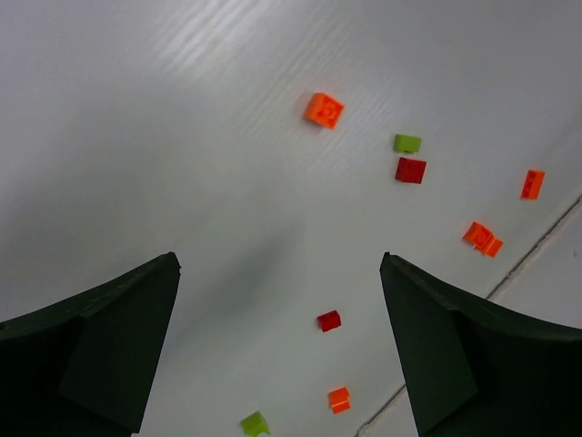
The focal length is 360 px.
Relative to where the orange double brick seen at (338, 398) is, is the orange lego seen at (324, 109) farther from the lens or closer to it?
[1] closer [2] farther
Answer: 1
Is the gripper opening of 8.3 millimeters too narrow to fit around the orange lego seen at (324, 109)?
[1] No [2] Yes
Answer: 2
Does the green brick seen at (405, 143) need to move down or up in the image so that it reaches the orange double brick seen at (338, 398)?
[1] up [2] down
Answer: 2
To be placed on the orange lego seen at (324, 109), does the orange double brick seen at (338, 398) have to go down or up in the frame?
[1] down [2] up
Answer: 2
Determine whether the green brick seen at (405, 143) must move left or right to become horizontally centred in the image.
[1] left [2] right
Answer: 1
